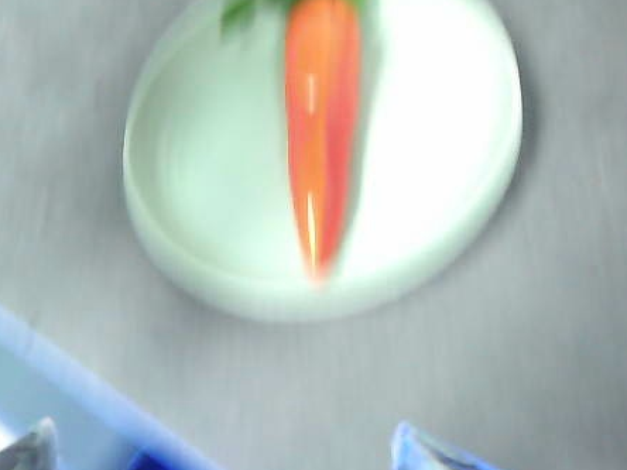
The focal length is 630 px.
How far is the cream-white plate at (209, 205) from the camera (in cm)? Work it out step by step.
Physical size ≈ 20.0 cm
Opposite edges: (123, 161), (518, 143)
Size in pixels = √((518 − 123)² + (161 − 143)²) = 395 px
Depth = focal length × physical size ÷ size in pixels = 630 × 20.0 ÷ 395 = 31.9 cm
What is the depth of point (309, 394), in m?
0.31
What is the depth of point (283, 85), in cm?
35.5
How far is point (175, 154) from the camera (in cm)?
36.4
